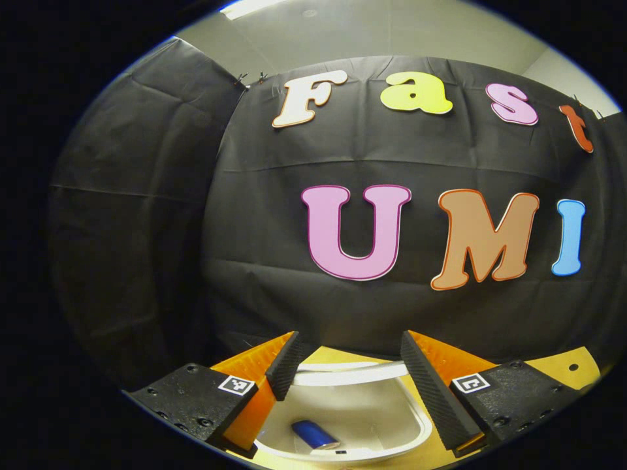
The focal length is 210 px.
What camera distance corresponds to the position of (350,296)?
0.57 m

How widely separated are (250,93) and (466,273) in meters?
1.17

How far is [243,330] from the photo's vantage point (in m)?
0.76

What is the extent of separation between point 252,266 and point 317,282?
0.788 feet

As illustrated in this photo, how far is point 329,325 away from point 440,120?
807 mm

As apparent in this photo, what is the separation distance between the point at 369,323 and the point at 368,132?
2.140 feet

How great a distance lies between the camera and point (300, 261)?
0.63 m

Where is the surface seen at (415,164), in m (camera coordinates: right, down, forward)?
(0.260, -0.215, 0.463)

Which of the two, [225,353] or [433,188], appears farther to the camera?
[225,353]

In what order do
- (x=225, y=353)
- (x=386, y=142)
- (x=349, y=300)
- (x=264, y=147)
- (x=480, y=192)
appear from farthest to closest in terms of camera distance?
(x=225, y=353) → (x=264, y=147) → (x=349, y=300) → (x=386, y=142) → (x=480, y=192)

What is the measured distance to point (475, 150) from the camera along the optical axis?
384 millimetres

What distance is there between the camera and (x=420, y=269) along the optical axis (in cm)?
47.4

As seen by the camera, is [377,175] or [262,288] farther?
[262,288]

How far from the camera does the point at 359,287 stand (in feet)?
1.83

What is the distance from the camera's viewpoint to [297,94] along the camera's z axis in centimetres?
61.8

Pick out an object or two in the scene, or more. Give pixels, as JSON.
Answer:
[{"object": "pop can", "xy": [316, 435]}]

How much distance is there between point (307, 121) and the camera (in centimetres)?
59.9

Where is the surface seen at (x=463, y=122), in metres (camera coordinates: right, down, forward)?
(0.408, -0.380, 0.390)
